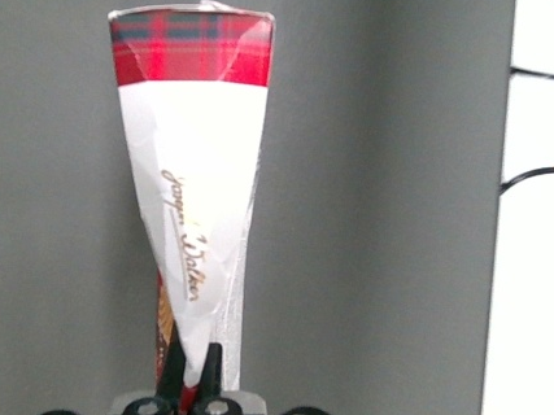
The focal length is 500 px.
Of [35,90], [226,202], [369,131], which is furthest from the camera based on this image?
[369,131]

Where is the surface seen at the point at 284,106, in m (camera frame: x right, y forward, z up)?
(0.006, 0.411, 0.082)

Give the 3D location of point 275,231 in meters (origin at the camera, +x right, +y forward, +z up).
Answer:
(-0.002, 0.416, -0.020)

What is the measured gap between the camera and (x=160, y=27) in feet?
0.413

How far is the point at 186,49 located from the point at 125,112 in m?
0.023

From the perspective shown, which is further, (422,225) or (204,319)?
(422,225)

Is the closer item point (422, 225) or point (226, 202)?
point (226, 202)

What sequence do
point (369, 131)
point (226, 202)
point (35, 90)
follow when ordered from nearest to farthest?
1. point (226, 202)
2. point (35, 90)
3. point (369, 131)

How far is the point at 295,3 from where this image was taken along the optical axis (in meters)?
0.407

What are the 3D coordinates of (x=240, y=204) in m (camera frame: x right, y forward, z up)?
(-0.009, 0.129, 0.001)

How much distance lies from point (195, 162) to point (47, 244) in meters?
0.308

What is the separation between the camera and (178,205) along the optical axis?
0.412ft

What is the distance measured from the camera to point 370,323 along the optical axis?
43.5cm

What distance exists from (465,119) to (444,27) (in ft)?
0.257

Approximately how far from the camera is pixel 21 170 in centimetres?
37.8

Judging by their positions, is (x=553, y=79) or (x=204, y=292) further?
(x=553, y=79)

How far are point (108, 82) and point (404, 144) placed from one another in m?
0.247

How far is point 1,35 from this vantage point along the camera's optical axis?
1.211 ft

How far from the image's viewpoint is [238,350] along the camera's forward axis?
415 millimetres

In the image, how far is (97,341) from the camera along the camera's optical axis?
0.397 m

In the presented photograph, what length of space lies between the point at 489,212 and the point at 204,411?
0.390 metres

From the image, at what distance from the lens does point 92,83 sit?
38.3cm

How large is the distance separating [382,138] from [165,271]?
33.0 centimetres
